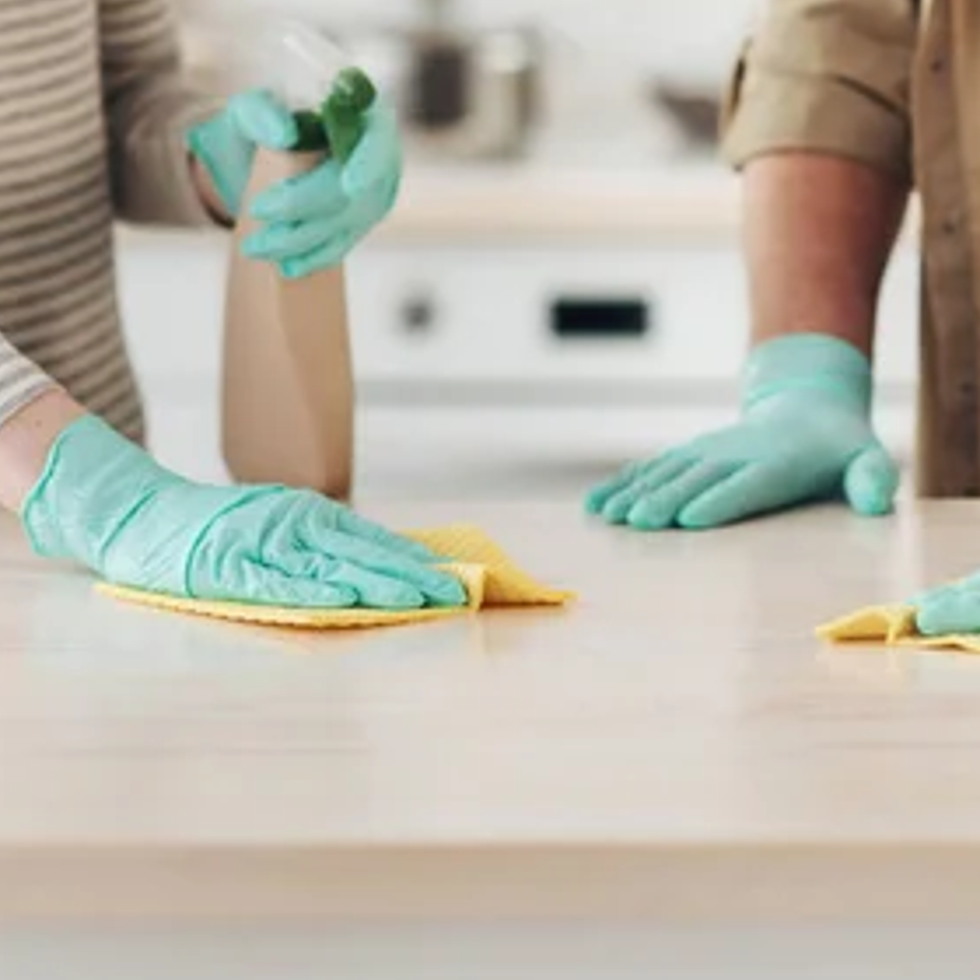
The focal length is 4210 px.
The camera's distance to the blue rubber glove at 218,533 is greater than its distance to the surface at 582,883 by 1.2 feet.
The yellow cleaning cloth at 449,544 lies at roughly 6.1 feet from the camera.
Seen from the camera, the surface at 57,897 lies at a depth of 4.7 feet.
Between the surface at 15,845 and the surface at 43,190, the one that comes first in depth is the surface at 15,845.
